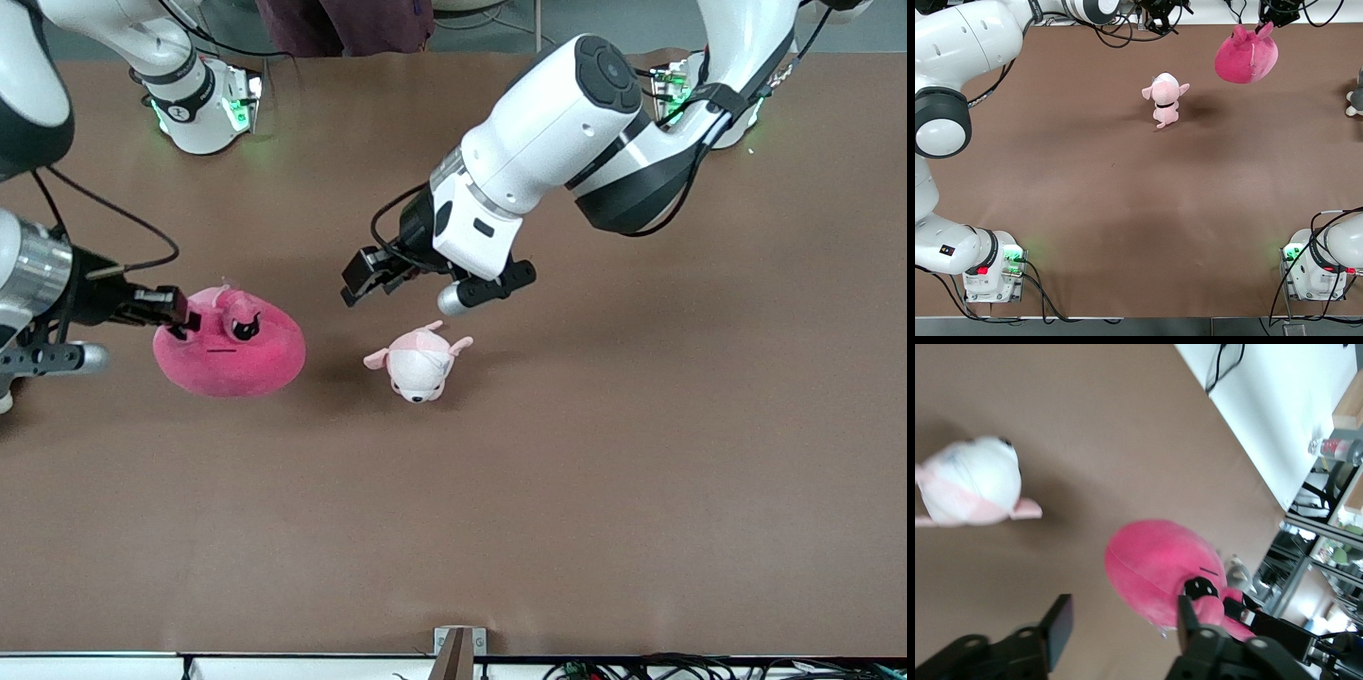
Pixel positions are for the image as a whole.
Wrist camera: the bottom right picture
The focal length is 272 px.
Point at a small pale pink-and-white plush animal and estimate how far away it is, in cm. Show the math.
Location: (975, 480)
Endpoints: (969, 441), (979, 525)
Size in the image = sqrt((979 - 969)**2 + (525 - 441)**2) = 85 px
Real size ~ 10.3 cm
Distance = focal length * real size / size in the image = 272 * 10.3 / 85 = 33.0 cm
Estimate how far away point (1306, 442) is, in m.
1.102
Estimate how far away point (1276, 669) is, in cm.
9.0
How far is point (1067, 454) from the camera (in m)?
0.516
